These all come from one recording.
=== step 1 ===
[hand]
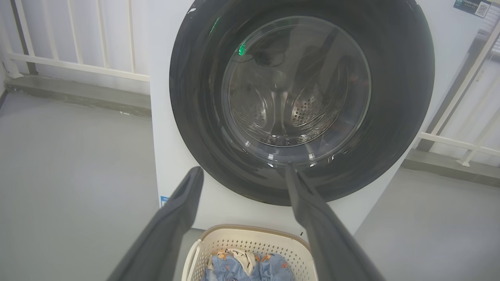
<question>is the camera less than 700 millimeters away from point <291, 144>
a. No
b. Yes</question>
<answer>b. Yes</answer>
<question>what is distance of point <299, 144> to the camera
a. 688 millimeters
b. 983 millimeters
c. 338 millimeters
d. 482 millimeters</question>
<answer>d. 482 millimeters</answer>
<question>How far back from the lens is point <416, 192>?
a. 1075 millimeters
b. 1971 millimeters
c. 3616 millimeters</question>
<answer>a. 1075 millimeters</answer>
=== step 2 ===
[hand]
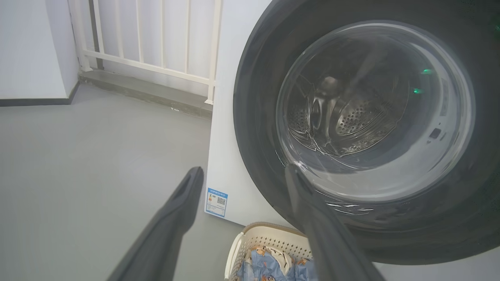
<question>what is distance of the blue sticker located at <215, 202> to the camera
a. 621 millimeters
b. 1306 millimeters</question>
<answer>a. 621 millimeters</answer>
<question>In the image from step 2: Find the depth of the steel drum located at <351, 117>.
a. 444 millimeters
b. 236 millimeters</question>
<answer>a. 444 millimeters</answer>
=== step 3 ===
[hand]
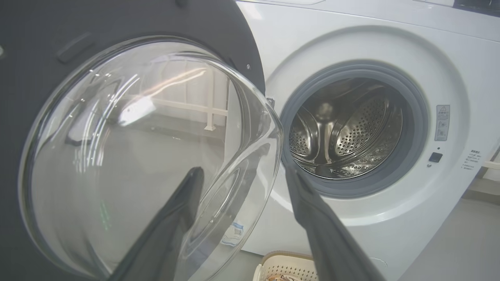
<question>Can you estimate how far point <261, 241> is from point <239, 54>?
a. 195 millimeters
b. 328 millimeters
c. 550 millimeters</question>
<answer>c. 550 millimeters</answer>
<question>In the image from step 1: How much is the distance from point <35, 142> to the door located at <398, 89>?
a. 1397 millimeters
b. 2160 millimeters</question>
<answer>a. 1397 millimeters</answer>
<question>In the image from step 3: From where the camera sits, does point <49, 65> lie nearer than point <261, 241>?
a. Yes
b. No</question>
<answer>a. Yes</answer>
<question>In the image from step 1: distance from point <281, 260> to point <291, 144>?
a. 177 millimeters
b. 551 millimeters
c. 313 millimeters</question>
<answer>c. 313 millimeters</answer>
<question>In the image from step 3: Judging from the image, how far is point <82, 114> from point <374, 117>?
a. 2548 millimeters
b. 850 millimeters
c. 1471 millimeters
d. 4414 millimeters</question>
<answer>b. 850 millimeters</answer>
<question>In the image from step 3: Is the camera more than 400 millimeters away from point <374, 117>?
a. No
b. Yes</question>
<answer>b. Yes</answer>
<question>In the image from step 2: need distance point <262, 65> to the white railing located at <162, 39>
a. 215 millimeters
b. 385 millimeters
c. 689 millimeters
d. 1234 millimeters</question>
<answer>d. 1234 millimeters</answer>
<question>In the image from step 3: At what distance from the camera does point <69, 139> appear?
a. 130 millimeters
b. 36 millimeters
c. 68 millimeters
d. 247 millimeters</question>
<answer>a. 130 millimeters</answer>
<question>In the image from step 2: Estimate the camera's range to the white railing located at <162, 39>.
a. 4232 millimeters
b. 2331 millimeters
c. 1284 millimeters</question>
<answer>c. 1284 millimeters</answer>
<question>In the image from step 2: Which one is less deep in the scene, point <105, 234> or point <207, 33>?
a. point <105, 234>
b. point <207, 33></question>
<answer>a. point <105, 234></answer>
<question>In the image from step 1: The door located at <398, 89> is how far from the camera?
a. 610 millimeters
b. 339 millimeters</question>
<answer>b. 339 millimeters</answer>
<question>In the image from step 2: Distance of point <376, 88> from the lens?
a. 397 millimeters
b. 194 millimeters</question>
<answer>a. 397 millimeters</answer>
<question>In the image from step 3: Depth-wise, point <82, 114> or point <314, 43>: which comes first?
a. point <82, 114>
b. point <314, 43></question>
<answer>a. point <82, 114></answer>
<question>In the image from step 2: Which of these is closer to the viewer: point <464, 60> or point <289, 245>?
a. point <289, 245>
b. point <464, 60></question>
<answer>b. point <464, 60></answer>
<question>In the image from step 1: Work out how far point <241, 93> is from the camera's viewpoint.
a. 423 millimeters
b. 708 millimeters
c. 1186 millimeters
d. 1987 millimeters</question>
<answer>a. 423 millimeters</answer>
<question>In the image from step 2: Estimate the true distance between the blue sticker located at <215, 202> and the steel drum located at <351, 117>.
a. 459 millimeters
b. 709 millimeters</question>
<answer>a. 459 millimeters</answer>
